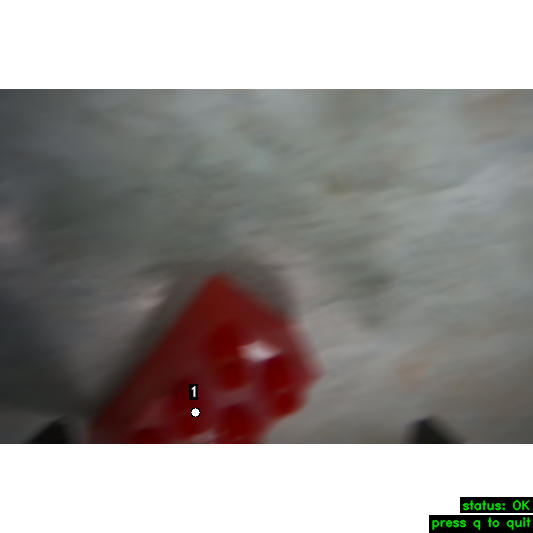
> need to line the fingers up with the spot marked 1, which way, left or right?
That's left.
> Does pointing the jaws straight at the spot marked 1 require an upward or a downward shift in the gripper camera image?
Up, in its own frame.
